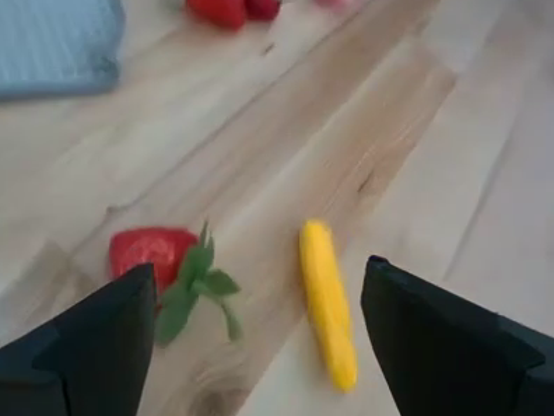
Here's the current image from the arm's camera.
Estimate how far from the lens point (178, 147) is. Answer in cm. Digits only. Answer: 18.9
Given point (357, 105) and point (493, 108), return the one closer to the camera. Answer: point (357, 105)
Find the depth of point (316, 125). Answer in cm. Digits only. Answer: 23.2
Which sits in front relative to the camera, point (543, 226) or point (407, 9)? Answer: point (543, 226)
